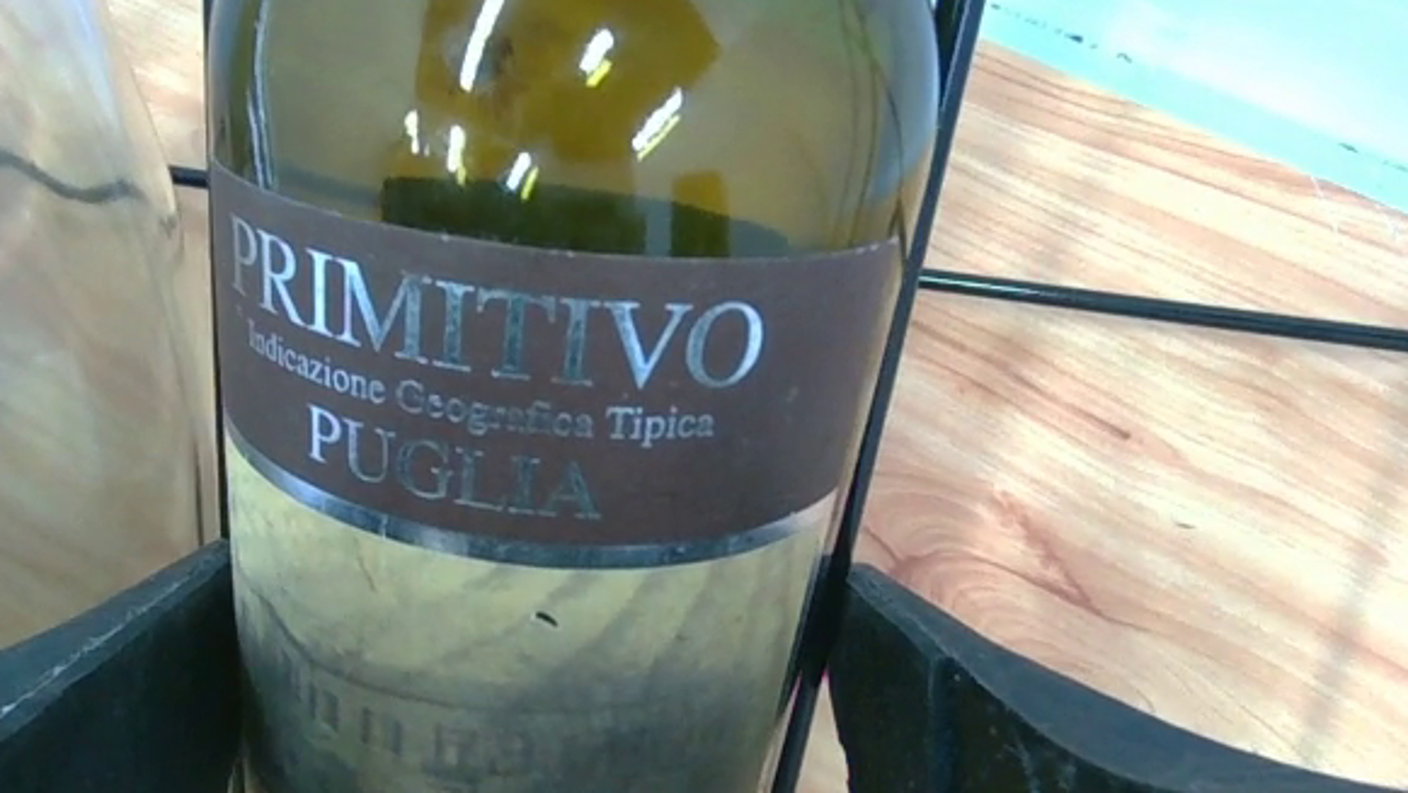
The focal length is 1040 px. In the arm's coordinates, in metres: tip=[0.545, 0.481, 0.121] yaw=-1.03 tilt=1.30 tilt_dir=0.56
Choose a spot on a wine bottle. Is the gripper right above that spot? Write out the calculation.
Wine bottle: at (561, 163)
Going straight down, the gripper lands at: (542, 573)
Error right in the image ≈ 0.009 m
Error up in the image ≈ 0.007 m
Image right, in the arm's axes = (cos(yaw), sin(yaw)) = (cos(-1.03), sin(-1.03)) = (0.515, -0.857)
Image up, in the arm's axes = (-sin(yaw), cos(yaw)) = (0.857, 0.515)
Move = error right * image right + error up * image up = 0.009 * (0.515, -0.857) + 0.007 * (0.857, 0.515) = (0.011, -0.004) m
Goal = tip + move = (0.545, 0.481) + (0.011, -0.004) = (0.556, 0.477) m
Distance to move = sqrt(0.011^2 + (-0.004)^2) = 0.012 m
Lined up (within 0.02 m)? 0.012 < 0.02, so yes
